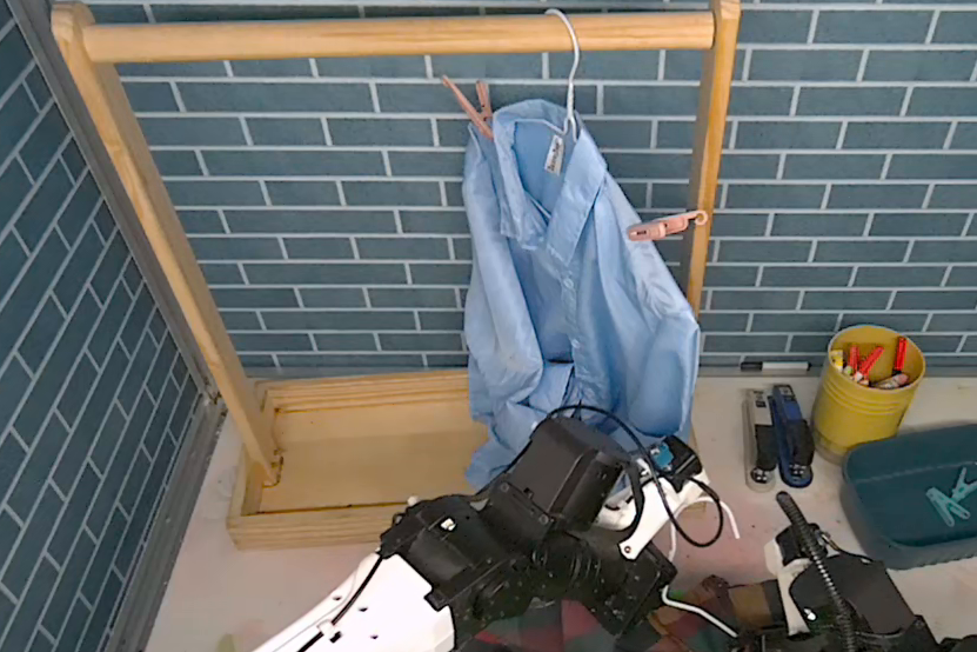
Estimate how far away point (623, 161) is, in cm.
101.2
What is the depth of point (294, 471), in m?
1.12
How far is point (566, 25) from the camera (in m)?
0.70
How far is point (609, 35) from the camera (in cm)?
70.8
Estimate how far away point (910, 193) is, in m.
1.05
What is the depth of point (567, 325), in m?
0.95
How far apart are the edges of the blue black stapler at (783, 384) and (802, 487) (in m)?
0.15
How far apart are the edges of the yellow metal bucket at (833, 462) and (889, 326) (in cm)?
18.2
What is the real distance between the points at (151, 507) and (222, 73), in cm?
55.1
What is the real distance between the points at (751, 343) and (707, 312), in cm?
9.2
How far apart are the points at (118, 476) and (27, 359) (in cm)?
20.8
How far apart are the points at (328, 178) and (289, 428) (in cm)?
33.6
